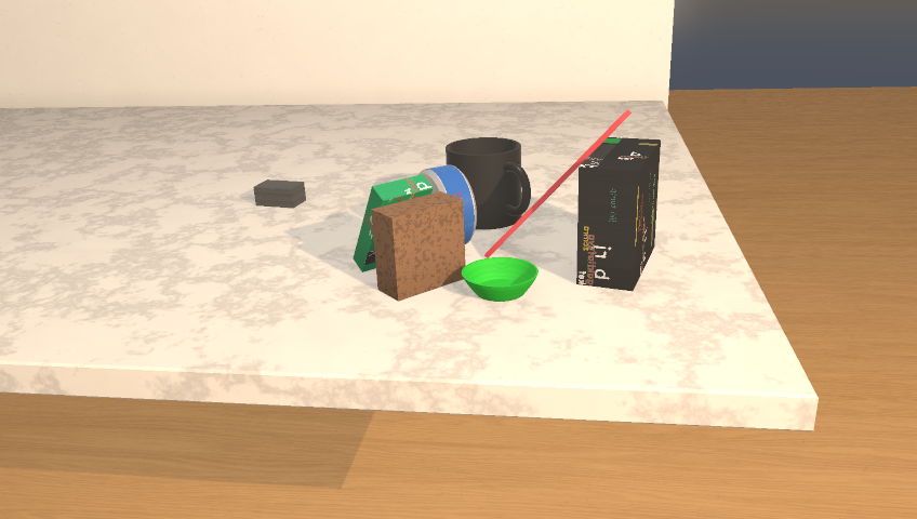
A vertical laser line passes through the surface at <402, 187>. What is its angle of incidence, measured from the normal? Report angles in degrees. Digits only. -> 30
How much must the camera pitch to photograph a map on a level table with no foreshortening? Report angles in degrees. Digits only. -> 68
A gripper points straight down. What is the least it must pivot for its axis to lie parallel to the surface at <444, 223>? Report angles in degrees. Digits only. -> 0
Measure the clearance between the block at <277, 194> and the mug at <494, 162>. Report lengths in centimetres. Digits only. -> 20.1
